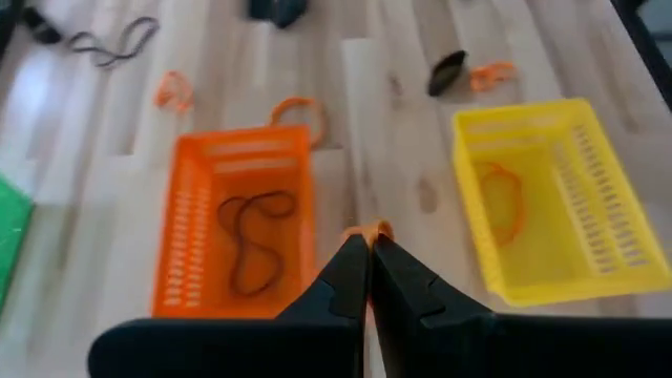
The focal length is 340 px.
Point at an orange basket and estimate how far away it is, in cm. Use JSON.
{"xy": [236, 271], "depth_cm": 28.9}
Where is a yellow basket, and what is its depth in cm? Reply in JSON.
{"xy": [568, 247], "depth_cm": 28.1}
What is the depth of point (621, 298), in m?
0.266
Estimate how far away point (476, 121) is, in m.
0.278
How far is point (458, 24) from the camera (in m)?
0.387
